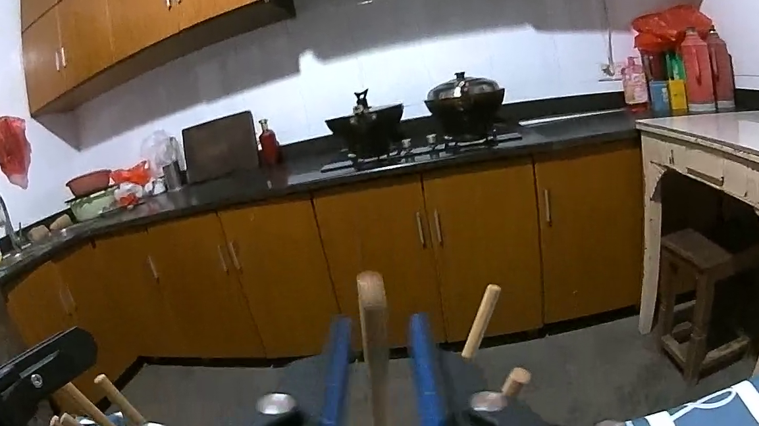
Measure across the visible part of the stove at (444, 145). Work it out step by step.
Physical size ≈ 78.7 cm
Edges: (323, 165), (520, 133)
Apparent size = √((520 − 323)² + (165 − 133)²) = 200 px
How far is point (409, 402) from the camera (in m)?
1.321
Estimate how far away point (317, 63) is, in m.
1.820
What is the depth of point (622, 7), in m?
1.548
